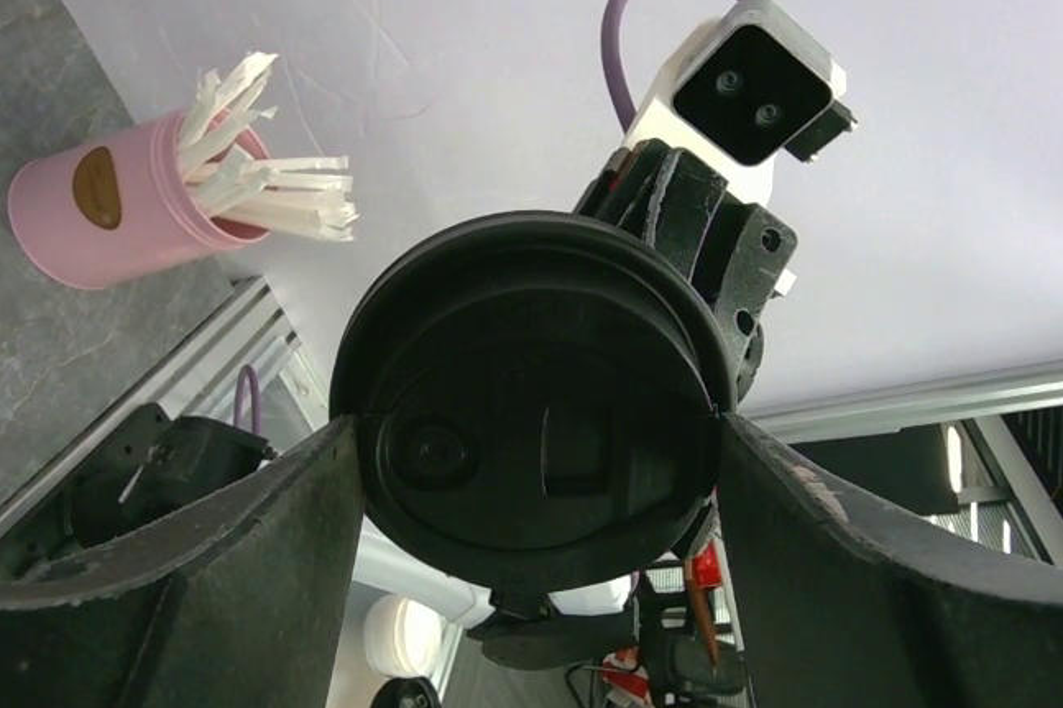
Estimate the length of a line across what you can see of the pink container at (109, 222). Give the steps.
True size ≈ 9.8 cm
Opposite edges: (107, 137), (153, 271)
Size in pixels = √((153 − 107)² + (271 − 137)²) = 142 px
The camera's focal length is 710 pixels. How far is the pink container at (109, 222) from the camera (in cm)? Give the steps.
Depth = focal length × true size ÷ size in pixels = 710 × 9.8 ÷ 142 = 49.0 cm
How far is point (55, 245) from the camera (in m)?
0.511
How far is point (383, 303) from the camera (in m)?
0.144
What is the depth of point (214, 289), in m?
0.697
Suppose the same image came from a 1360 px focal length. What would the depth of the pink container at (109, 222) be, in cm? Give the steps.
Depth = focal length × true size ÷ size in pixels = 1360 × 9.8 ÷ 142 = 93.9 cm
